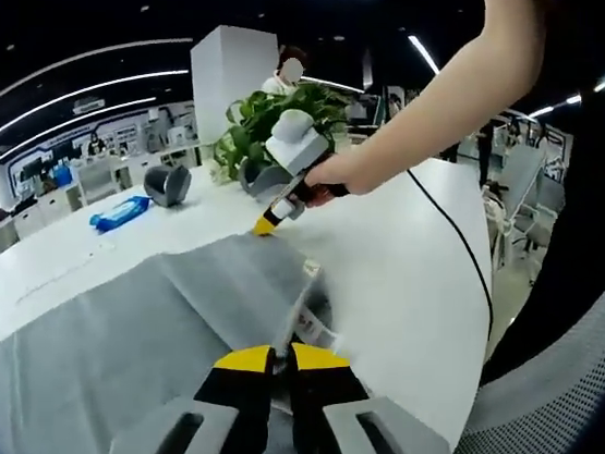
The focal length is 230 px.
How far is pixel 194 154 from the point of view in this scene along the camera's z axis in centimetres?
377.0

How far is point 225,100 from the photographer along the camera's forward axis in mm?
2752

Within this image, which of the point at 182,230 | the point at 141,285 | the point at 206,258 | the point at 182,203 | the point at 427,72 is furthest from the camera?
the point at 427,72

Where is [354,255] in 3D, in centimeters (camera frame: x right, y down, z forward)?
(7.5, 4.0, 32.5)

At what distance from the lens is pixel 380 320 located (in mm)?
214

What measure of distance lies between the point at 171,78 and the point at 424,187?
6.01 meters

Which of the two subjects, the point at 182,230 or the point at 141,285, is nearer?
the point at 141,285

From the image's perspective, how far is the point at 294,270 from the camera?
294 millimetres

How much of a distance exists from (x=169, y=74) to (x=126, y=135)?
1967mm

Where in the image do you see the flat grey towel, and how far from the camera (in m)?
(111, 346), 0.157 m

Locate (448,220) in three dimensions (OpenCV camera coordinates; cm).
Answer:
(32.1, -1.9, 43.5)

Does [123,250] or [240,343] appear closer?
[240,343]

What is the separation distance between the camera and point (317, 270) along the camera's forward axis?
29.3 cm

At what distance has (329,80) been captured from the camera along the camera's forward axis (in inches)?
179.00

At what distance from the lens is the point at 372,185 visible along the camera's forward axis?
28.7cm

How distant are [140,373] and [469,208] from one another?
729 mm

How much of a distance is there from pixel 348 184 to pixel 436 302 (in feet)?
0.61

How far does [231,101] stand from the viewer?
2821 millimetres
